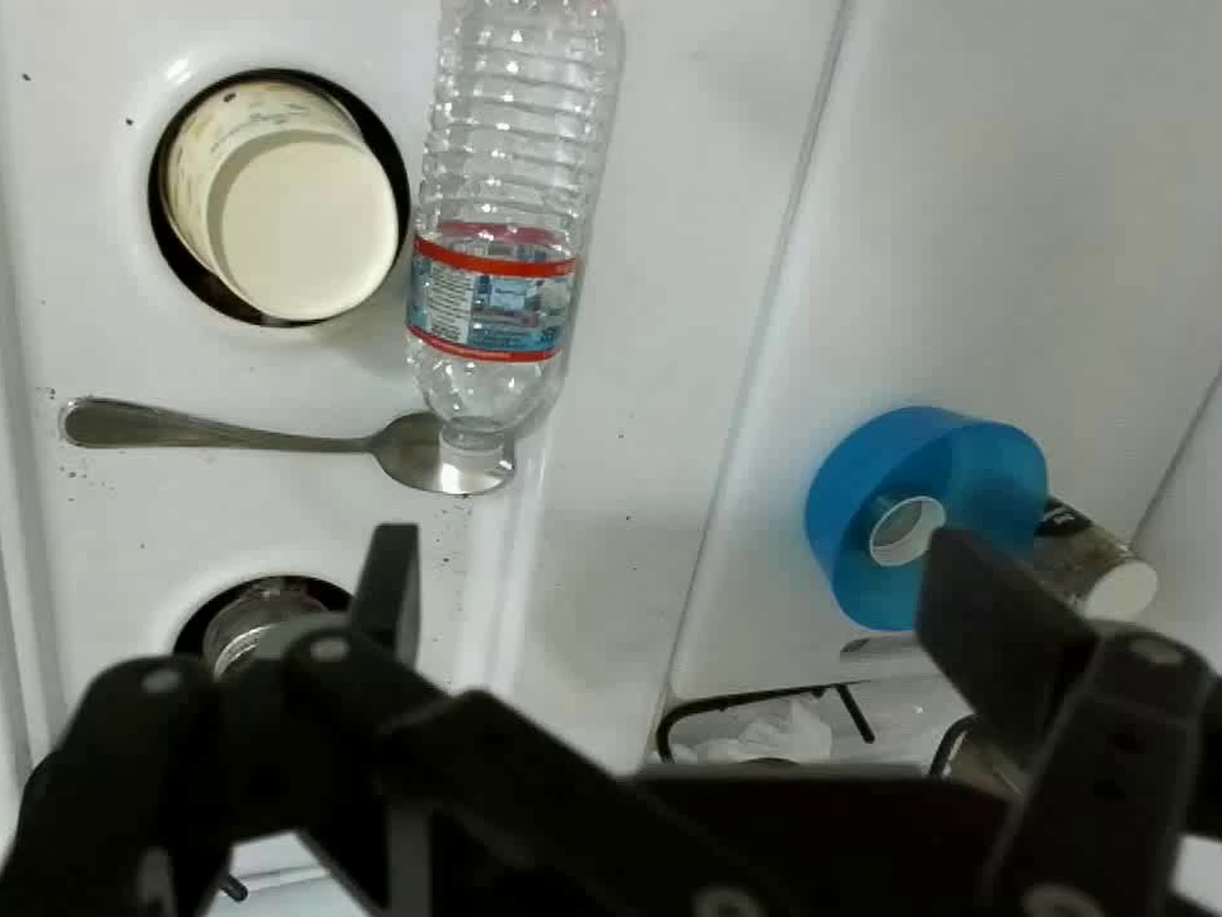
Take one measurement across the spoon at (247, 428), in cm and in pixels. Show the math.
True size ≈ 19.3 cm
Endpoints: (66, 405), (514, 463)
Apparent size = √((514 - 66)² + (463 - 405)²) = 452 px
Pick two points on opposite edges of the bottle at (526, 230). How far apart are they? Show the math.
True size ≈ 6.8 cm
Endpoints: (415, 215), (586, 239)
Apparent size = √((586 - 415)² + (239 - 215)²) = 173 px
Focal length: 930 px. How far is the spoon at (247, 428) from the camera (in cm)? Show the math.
Depth = focal length × true size / apparent size = 930 × 19.3 / 452 = 39.7 cm
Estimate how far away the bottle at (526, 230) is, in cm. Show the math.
Depth = focal length × true size / apparent size = 930 × 6.8 / 173 = 36.6 cm
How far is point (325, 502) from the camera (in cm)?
43.8
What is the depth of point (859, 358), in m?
0.45
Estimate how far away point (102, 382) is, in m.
0.38
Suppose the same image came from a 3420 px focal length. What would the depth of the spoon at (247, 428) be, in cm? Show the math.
Depth = focal length × true size / apparent size = 3420 × 19.3 / 452 = 146.0 cm
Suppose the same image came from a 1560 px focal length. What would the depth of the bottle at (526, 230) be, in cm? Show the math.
Depth = focal length × true size / apparent size = 1560 × 6.8 / 173 = 61.3 cm
